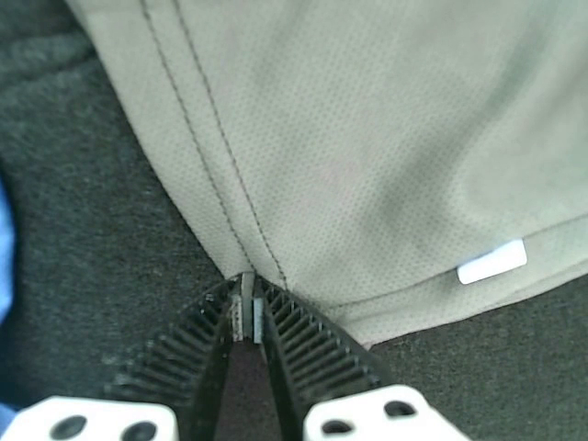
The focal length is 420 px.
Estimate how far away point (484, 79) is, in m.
0.150
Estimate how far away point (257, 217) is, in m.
0.155
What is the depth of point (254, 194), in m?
0.153
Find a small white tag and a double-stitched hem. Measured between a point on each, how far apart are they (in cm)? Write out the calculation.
Small white tag: pixel (492, 261), depth ≈ 16.5 cm
Double-stitched hem: pixel (211, 157), depth ≈ 14.9 cm
Difference in the image plane ≈ 11.4 cm
Depth difference = 16.5 − 14.9 = 1.6 cm
Total distance = √(difference in the image plane² + depth difference²) = √(11.4² + 1.6²) = 11.5 cm
